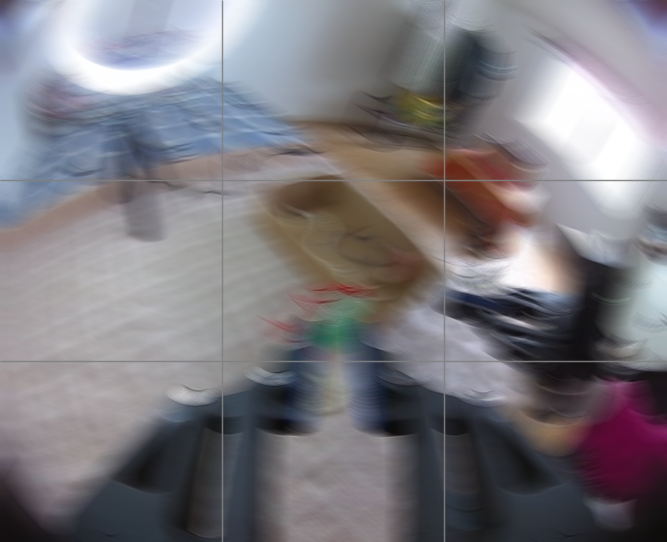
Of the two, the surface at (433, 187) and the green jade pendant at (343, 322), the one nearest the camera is the green jade pendant at (343, 322).
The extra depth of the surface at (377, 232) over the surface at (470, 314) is 24.4 centimeters.
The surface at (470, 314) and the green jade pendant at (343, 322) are 13.7 centimeters apart.
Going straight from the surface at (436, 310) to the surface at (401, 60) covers 237.5 centimeters.
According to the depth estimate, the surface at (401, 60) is 173.4 centimeters from the camera.
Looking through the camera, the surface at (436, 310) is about 39.9 centimeters away.
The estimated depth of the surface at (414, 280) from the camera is 41.7 centimeters.
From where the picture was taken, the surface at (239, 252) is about 35.0 centimeters away.
